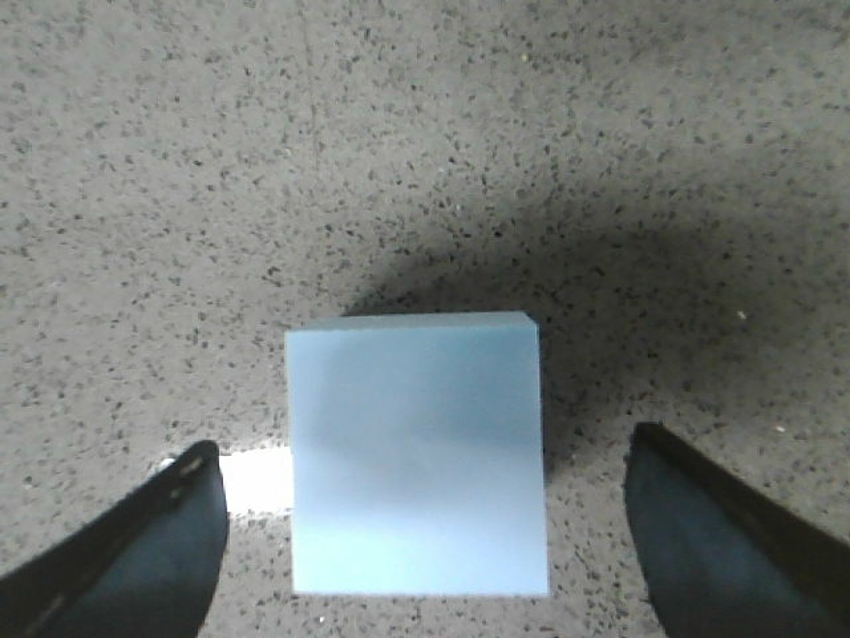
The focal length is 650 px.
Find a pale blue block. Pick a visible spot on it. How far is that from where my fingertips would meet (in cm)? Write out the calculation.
Where the fingertips would meet: at (437, 483), depth ~ 11.7 cm
Pale blue block: at (415, 408), depth ~ 15.3 cm
Ahead = object depth - fingertip depth = 15.3 - 11.7 = 3.6 cm
Right of the fingertips ~ -0.4 cm
Down from the fingertips ~ -0.7 cm
Distance = sqrt(ahead**2 + right**2 + down**2) = sqrt(3.6**2 + (-0.4)**2 + (-0.7)**2) = 3.7 cm
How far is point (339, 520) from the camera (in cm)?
15.5
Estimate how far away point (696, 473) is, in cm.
9.5
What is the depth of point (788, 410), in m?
0.202
